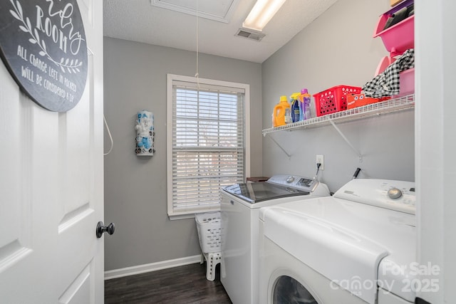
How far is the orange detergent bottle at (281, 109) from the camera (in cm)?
179.8
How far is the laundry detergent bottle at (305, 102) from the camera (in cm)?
155.1
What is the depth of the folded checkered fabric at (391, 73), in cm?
87.1
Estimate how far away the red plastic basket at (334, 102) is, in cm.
125.8
